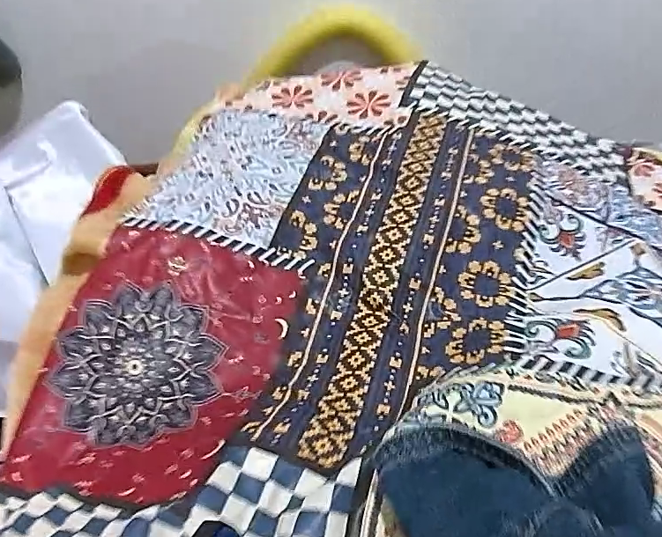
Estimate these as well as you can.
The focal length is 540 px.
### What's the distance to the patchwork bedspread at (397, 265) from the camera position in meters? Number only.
0.384

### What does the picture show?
A colourful patchwork-patterned cloth is spread out, with a dark blue fabric item at the lower right, something white at the left and a yellow curved shape behind.

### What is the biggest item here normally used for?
Covering a surface

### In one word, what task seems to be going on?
Laundry

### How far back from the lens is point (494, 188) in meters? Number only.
0.429

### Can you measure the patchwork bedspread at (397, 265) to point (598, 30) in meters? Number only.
1.084

